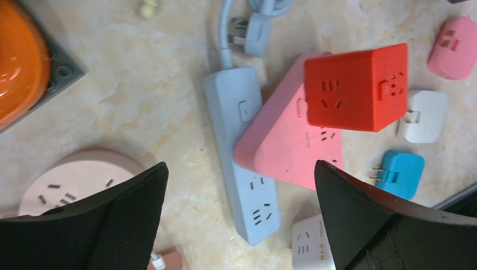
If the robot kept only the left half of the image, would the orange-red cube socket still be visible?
no

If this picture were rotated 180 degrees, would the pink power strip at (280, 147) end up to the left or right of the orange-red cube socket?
right

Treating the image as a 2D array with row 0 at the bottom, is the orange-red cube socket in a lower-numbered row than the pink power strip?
no

